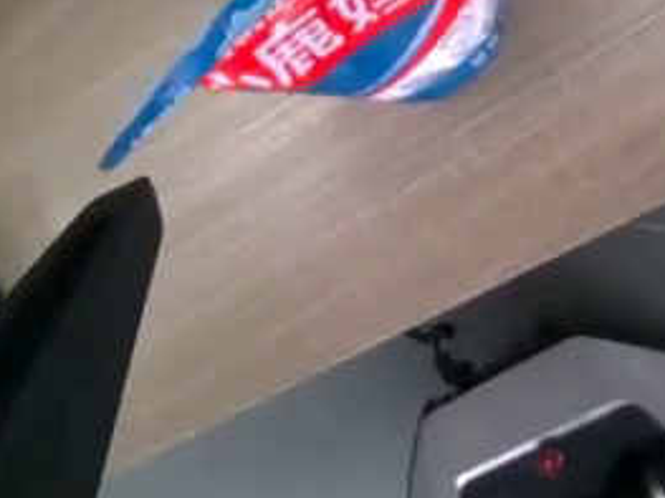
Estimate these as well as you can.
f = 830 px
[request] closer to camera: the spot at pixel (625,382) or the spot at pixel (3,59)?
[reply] I'd say the spot at pixel (3,59).
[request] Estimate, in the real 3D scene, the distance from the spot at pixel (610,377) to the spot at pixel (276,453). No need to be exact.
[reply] About 597mm.
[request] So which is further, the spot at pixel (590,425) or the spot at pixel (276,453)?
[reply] The spot at pixel (276,453).
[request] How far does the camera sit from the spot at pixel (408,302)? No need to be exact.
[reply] Depth: 431mm.
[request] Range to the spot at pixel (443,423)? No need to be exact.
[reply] Maybe 1106mm.
